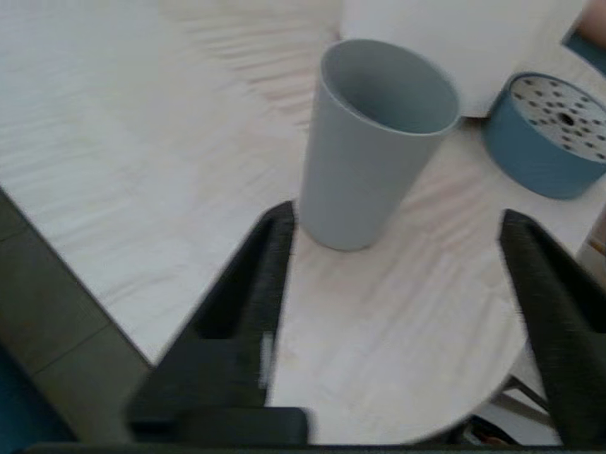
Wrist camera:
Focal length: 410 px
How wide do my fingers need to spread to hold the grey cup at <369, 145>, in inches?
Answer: 2.7 in
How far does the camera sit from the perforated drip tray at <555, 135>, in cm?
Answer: 35.6 cm
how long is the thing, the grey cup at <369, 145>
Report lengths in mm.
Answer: 131 mm
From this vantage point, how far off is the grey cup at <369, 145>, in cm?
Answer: 20.9 cm
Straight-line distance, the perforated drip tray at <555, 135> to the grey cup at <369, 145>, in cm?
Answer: 22.5 cm
